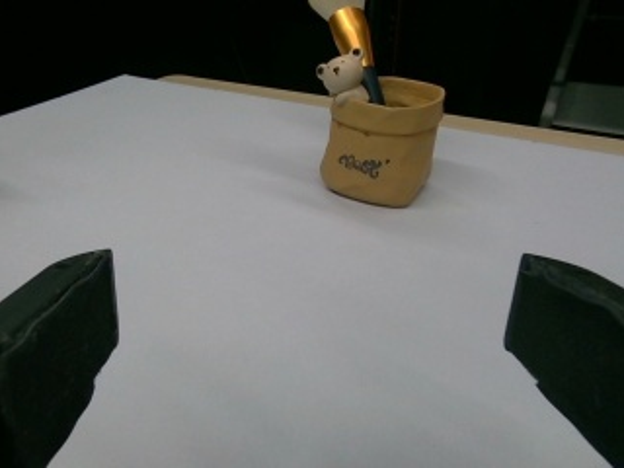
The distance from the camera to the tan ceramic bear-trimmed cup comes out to thirty centimetres.
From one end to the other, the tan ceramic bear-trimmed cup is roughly ten centimetres.
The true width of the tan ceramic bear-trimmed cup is seven centimetres.
